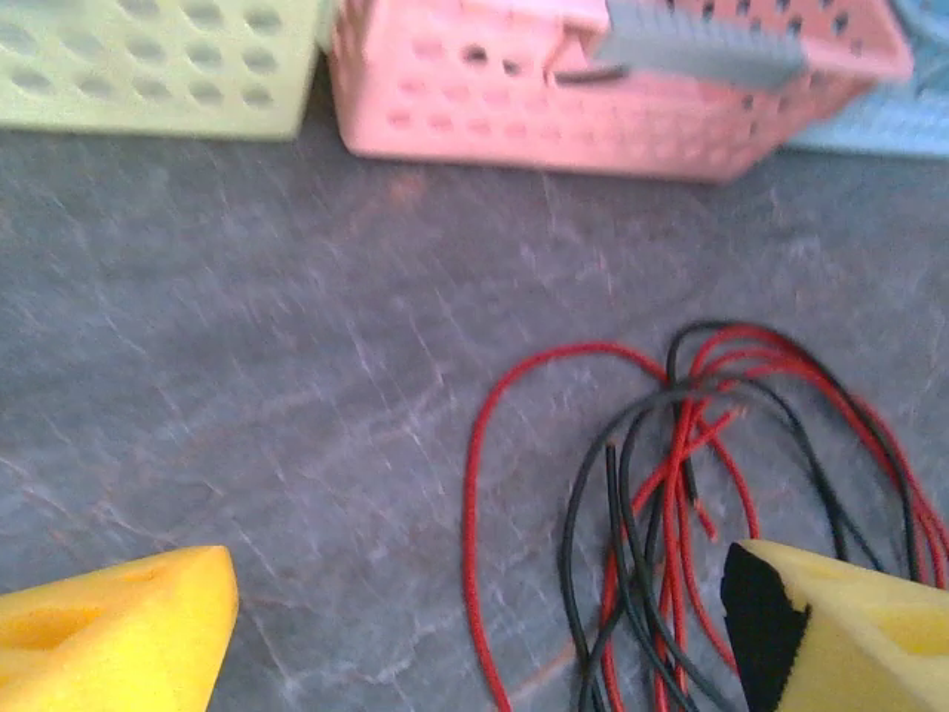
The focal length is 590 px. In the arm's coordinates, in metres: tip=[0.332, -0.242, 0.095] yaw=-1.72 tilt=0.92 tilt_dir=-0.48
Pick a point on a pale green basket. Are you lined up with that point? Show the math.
Pale green basket: at (193, 67)
Spot straight below the gripper: (363, 585)
Gap right in the picture ~ -0.066 m
Gap up in the picture ~ 0.136 m
Picture right, in the arm's axes = (cos(yaw), sin(yaw)) = (cos(-1.72), sin(-1.72)) = (-0.149, -0.989)
Picture up, in the arm's axes = (-sin(yaw), cos(yaw)) = (0.989, -0.149)
Move = gap right * picture right + gap up * picture up = -0.066 * (-0.149, -0.989) + 0.136 * (0.989, -0.149) = (0.144, 0.045) m
New position = tip + move = (0.332, -0.242) + (0.144, 0.045) = (0.476, -0.197) m
Distance to move = sqrt(0.144**2 + 0.045**2) = 0.151 m
Lined up (within 0.02 m)? 0.151 >= 0.02, so no
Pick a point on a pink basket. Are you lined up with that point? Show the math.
Pink basket: at (439, 80)
Spot straight below the gripper: (363, 585)
Gap right in the picture ~ 0.004 m
Gap up in the picture ~ 0.143 m
Picture right, in the arm's axes = (cos(yaw), sin(yaw)) = (cos(-1.72), sin(-1.72)) = (-0.149, -0.989)
Picture up, in the arm's axes = (-sin(yaw), cos(yaw)) = (0.989, -0.149)
Move = gap right * picture right + gap up * picture up = 0.004 * (-0.149, -0.989) + 0.143 * (0.989, -0.149) = (0.141, -0.025) m
New position = tip + move = (0.332, -0.242) + (0.141, -0.025) = (0.473, -0.267) m
Distance to move = sqrt(0.141**2 + (-0.025)**2) = 0.143 m
Lined up (within 0.02 m)? 0.143 >= 0.02, so no
